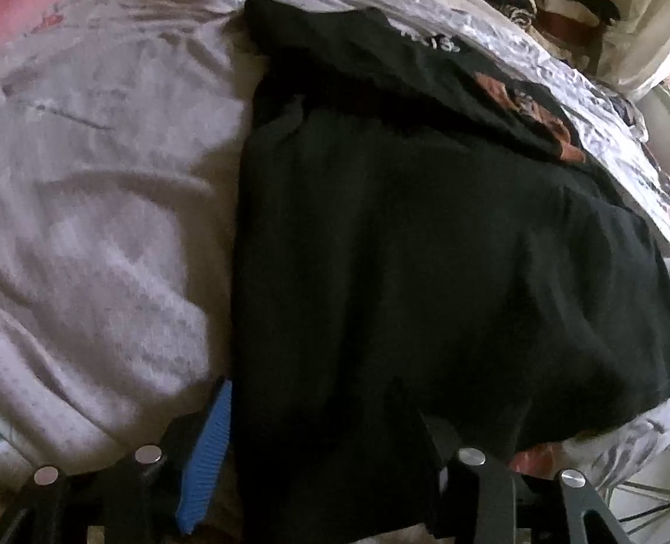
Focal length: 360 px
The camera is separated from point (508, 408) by 13.6 centimeters.
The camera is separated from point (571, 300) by 18.6 centimeters.
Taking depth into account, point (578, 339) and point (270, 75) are 25.9 centimeters apart.
